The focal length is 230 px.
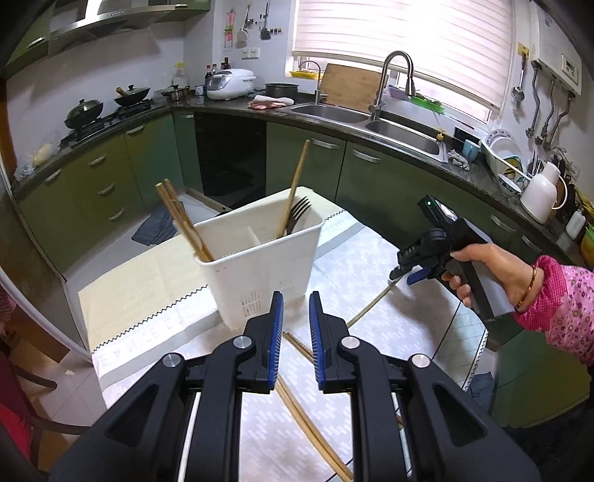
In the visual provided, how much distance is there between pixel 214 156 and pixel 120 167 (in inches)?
27.03

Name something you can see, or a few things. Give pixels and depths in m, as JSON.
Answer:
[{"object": "steel double sink", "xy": [371, 122], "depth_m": 0.971}, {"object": "dark fork", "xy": [299, 215], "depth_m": 0.282}]

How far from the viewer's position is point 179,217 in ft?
0.576

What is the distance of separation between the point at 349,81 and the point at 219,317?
56.06 inches

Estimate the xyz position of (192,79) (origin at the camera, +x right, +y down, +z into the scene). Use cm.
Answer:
(-95.2, -152.6, 156.4)

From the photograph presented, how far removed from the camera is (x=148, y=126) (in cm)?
118.6

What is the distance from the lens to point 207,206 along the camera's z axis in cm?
173.1

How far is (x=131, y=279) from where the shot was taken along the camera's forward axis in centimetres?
35.1

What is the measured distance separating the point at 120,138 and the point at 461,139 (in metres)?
2.017

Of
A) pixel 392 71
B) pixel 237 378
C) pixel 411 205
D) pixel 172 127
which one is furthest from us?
pixel 172 127

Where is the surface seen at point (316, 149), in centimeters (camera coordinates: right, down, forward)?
(9.4, -40.6, 92.8)

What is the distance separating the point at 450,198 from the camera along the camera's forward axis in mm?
701

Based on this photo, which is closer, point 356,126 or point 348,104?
point 356,126

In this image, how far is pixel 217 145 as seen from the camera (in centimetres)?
125.5

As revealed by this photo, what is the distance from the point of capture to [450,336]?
313 mm

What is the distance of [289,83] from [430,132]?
39.07 inches

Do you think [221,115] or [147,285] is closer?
[147,285]

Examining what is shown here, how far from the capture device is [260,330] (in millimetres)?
90
